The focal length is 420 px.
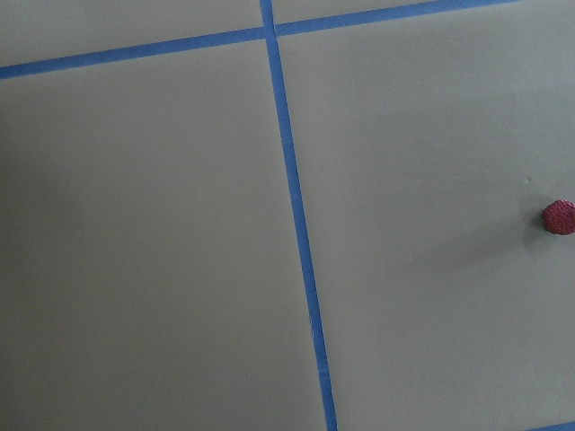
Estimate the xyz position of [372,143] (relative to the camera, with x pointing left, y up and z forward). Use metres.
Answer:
(-0.073, 0.065, 0.361)

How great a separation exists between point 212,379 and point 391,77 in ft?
1.002

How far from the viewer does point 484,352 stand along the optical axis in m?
0.378

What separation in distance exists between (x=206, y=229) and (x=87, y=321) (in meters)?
0.131

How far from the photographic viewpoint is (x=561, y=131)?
1.201 feet

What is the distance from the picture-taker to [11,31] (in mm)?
342

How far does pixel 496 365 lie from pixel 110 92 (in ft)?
1.359

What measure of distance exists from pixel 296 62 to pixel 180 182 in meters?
0.142

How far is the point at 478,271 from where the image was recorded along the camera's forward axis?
372 mm

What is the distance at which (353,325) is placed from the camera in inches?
14.63

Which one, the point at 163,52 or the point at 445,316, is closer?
the point at 163,52

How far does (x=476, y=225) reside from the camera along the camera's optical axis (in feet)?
1.212

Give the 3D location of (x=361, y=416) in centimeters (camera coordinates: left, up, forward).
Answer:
(-6.7, -18.0, 37.8)

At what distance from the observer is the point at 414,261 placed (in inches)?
14.55

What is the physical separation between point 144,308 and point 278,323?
11.7 centimetres

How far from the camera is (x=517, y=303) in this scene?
376mm

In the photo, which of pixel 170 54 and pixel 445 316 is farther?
pixel 445 316

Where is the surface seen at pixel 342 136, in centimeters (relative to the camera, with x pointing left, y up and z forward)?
(-4.7, 7.0, 35.9)

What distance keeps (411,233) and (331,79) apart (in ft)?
0.492

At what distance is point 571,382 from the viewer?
0.382 metres

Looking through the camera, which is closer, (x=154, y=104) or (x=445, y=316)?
(x=154, y=104)
